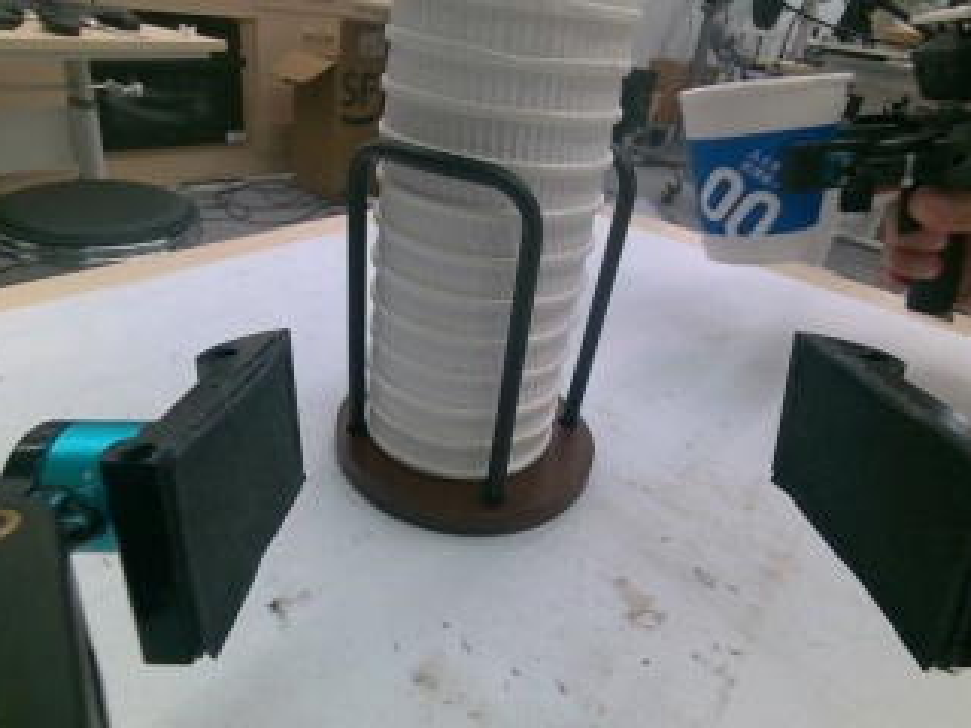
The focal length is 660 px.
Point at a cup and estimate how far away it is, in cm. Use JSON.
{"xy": [751, 116], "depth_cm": 32.2}
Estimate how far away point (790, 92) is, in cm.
31.4
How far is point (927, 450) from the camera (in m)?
0.073
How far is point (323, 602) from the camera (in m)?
0.204
